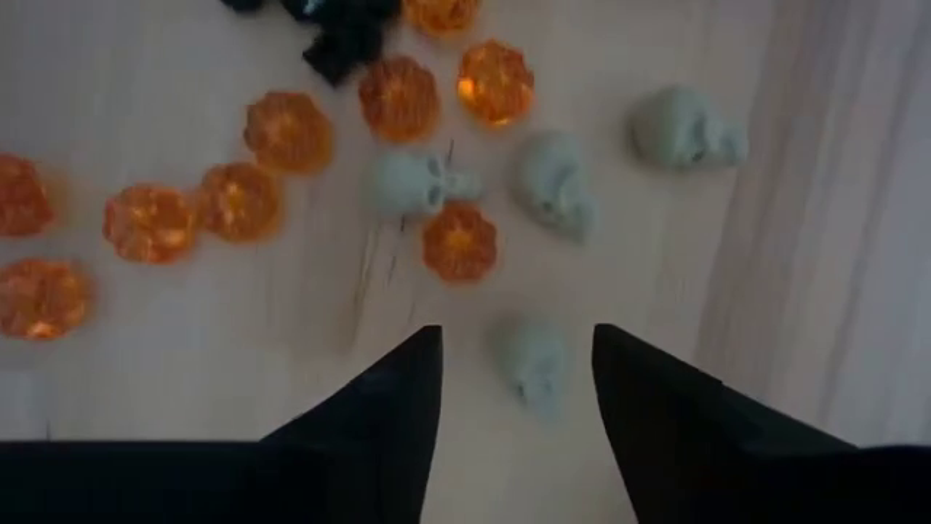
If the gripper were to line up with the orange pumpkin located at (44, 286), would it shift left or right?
left
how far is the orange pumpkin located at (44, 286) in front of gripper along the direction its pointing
0.028 m
